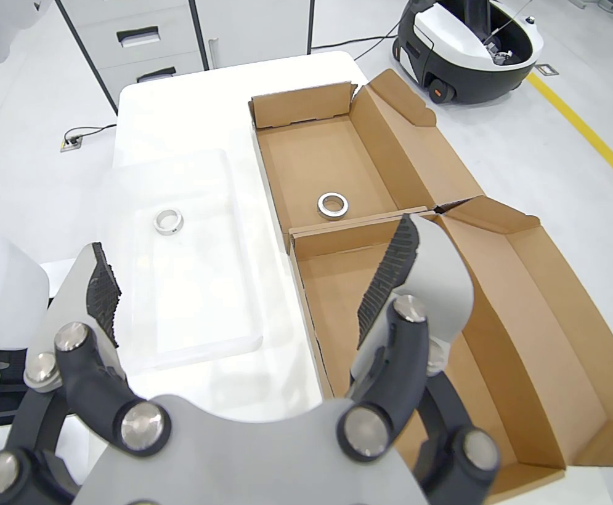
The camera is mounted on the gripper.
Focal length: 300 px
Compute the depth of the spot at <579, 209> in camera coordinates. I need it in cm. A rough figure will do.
Around 144 centimeters.
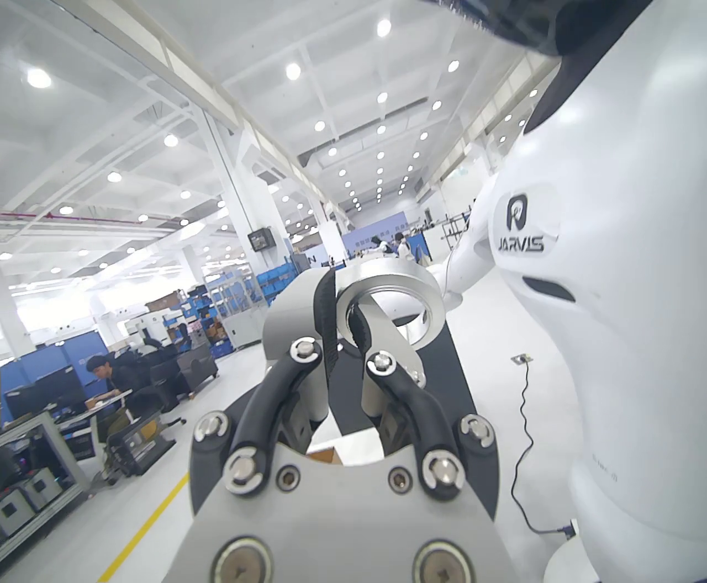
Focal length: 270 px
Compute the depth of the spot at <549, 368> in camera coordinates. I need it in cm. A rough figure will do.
Around 177 centimeters.
